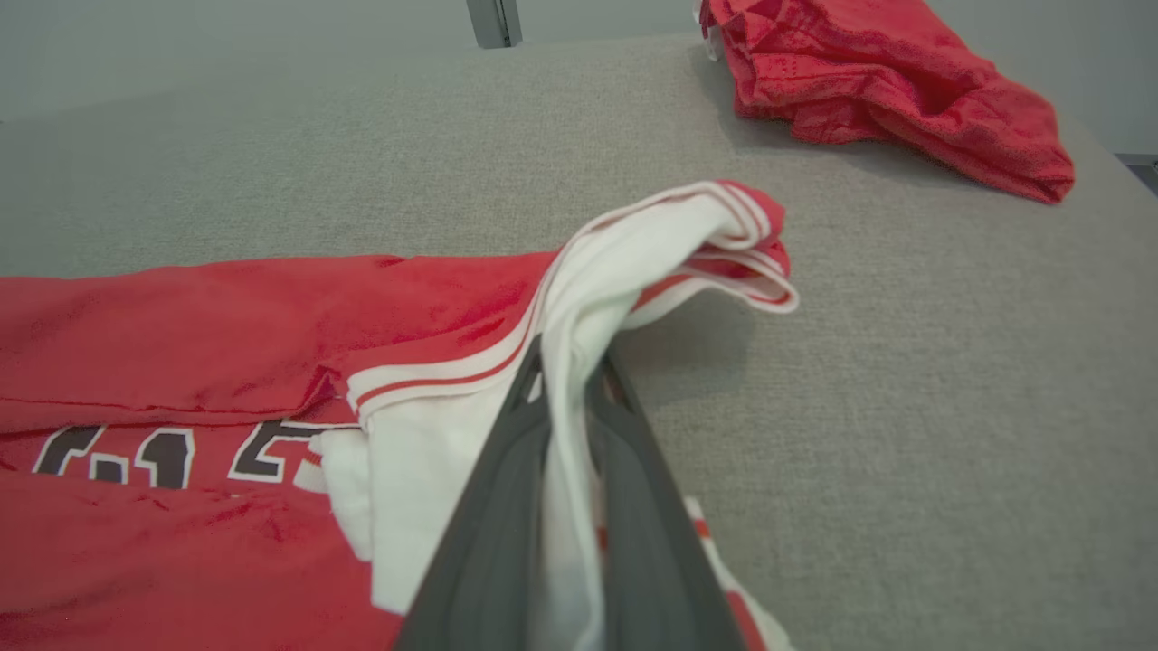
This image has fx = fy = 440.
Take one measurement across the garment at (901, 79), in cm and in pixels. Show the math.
Physical size ≈ 19.1 cm
Edges: (703, 29), (1055, 119)
Size in the image = √((1055 − 703)² + (119 − 29)²) = 363 px
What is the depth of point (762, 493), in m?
0.138
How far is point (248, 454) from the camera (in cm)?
15.0
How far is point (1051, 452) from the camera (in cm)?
13.6
